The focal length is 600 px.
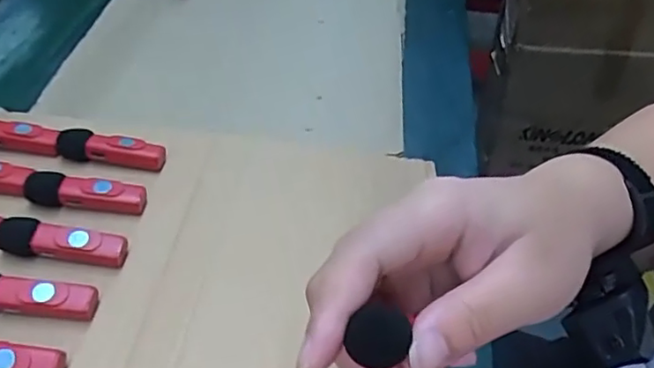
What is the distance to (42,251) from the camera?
308mm

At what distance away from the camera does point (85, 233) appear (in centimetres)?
30.9

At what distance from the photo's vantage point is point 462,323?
19.5cm

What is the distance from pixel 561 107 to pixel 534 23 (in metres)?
0.232

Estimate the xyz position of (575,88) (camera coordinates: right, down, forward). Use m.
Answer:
(0.468, -0.180, 1.135)

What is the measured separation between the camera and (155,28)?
0.610 meters

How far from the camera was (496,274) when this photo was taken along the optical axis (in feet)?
0.684

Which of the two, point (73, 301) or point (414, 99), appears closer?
point (73, 301)

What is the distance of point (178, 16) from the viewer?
62.6 centimetres

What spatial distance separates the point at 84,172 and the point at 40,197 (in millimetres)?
37

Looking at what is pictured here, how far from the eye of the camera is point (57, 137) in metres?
0.371

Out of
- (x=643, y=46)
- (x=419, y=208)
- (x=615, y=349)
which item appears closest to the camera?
(x=419, y=208)

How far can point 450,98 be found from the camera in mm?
566

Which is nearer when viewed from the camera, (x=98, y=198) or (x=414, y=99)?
(x=98, y=198)

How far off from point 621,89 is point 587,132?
0.130 meters

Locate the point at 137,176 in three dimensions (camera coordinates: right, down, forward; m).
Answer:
(-0.115, -0.005, 0.365)

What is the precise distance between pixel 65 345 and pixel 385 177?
8.27 inches

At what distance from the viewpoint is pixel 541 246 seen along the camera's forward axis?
0.696 ft

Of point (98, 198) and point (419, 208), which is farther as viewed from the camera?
point (98, 198)

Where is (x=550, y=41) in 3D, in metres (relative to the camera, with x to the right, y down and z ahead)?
(0.378, -0.241, 1.019)

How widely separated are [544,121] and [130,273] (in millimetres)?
1028

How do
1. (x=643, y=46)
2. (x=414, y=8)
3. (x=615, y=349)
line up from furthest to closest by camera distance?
(x=643, y=46) → (x=414, y=8) → (x=615, y=349)

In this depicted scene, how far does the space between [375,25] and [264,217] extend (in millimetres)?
406
